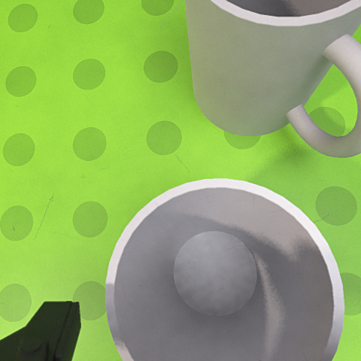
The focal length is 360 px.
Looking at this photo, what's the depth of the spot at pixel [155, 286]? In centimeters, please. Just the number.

16.6

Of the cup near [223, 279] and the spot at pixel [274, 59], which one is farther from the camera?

cup near [223, 279]

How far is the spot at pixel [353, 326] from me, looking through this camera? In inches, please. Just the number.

7.7

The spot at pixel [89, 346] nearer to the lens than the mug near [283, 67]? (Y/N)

N

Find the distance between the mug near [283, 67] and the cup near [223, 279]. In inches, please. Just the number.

4.7

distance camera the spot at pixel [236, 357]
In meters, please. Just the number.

0.146

